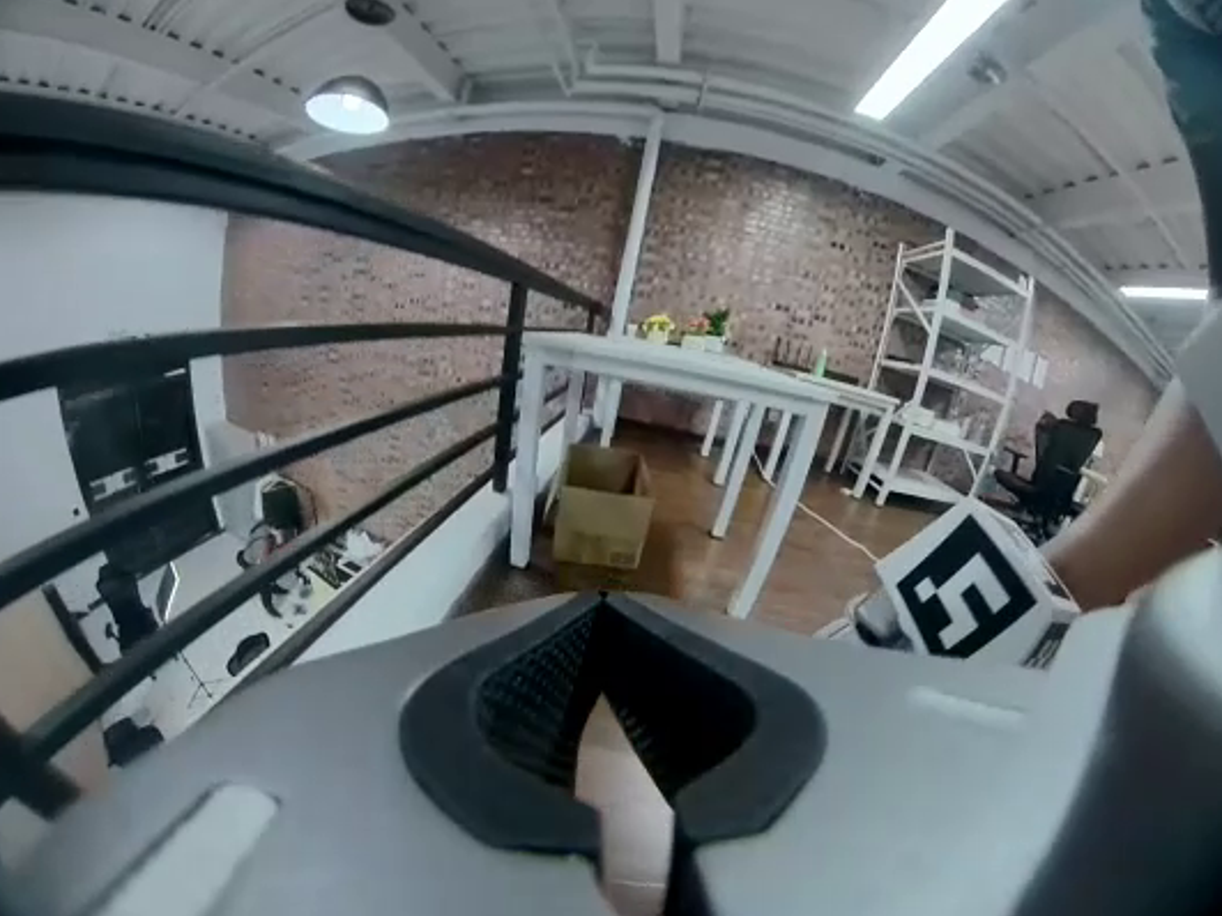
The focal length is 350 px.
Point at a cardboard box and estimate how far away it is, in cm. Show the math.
Pixel: (604, 509)
Edges: (557, 501), (651, 512)
Apparent size = sqrt((651 - 557)^2 + (512 - 501)^2) = 95 px
True size ≈ 29.0 cm
Distance from the camera = focal length * true size / apparent size = 350 * 29.0 / 95 = 106.8 cm
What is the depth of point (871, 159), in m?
1.808
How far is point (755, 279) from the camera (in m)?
2.276
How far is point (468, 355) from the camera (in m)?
2.774
